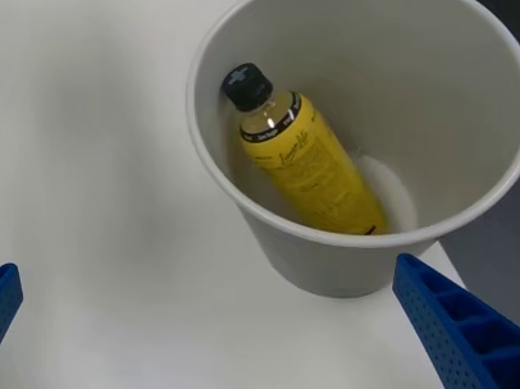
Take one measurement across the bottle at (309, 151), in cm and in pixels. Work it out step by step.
Actual size ≈ 6.1 cm
Endpoints: (272, 181), (333, 132)
Size in the image = √((333 − 272)² + (181 − 132)²) = 78 px
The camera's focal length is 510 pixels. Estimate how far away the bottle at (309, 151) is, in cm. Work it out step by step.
Depth = focal length × actual size ÷ size in the image = 510 × 6.1 ÷ 78 = 39.9 cm
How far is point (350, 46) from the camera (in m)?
0.42
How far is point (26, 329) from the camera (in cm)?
49.6
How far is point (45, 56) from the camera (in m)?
0.70
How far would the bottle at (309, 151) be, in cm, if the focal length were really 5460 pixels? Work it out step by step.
Depth = focal length × actual size ÷ size in the image = 5460 × 6.1 ÷ 78 = 427.0 cm
